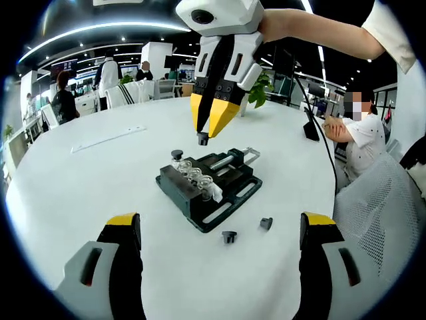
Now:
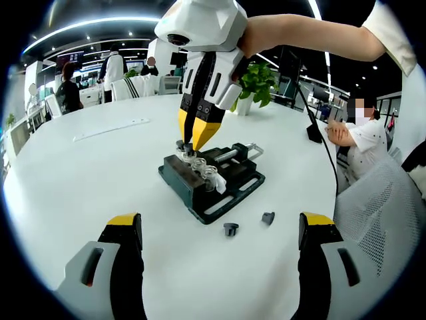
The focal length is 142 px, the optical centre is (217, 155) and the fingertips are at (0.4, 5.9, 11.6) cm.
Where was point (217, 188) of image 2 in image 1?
[213, 197]
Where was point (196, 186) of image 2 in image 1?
[193, 197]
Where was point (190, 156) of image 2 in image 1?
[185, 166]
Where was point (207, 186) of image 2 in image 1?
[204, 195]
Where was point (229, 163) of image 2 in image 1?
[227, 168]
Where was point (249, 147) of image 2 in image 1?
[245, 151]
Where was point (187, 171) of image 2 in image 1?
[183, 182]
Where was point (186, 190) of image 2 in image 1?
[183, 201]
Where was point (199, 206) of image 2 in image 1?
[197, 215]
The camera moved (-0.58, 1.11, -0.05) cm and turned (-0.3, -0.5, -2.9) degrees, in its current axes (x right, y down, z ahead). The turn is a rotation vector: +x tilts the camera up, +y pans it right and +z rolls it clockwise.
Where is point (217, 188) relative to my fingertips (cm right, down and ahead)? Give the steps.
Match in image 1: (213, 197)
Lens distortion: small
Without the rotation = (213, 197) rotated by (0.3, 0.5, 2.9) degrees = (212, 196)
Parallax in y = 196 − 188 = 8 px, too small to triangulate
Estimated depth ≈ 18.1 cm
Right of the camera = (x − centre x) × depth / focal length = (217 − 217) × 18.1 / 142 = 0.0 cm
Down from the camera = (y − centre y) × depth / focal length = (188 − 155) × 18.1 / 142 = 4.2 cm
Offset = (right, down, depth) − fingertips = (0.0, 4.2, 18.1) − (0.4, 5.9, 11.6) = (-0.4, -1.7, 6.5) cm
Would the fingertips close on that exact spot? no
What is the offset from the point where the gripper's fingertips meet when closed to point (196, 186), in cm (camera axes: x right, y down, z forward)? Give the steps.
Match in image 1: (193, 197)
Lens distortion: small
Without the rotation = (193, 197) rotated by (0.3, 0.5, 2.9) degrees = (192, 195)
Parallax in y = 195 − 186 = 9 px, too small to triangulate
Estimated depth ≈ 16.5 cm
Right of the camera = (x − centre x) × depth / focal length = (196 − 217) × 16.5 / 142 = -2.4 cm
Down from the camera = (y − centre y) × depth / focal length = (186 − 155) × 16.5 / 142 = 3.6 cm
Offset = (right, down, depth) − fingertips = (-2.4, 3.6, 16.5) − (0.4, 5.9, 11.6) = (-2.8, -2.3, 4.9) cm
Would the fingertips close on that exact spot? no
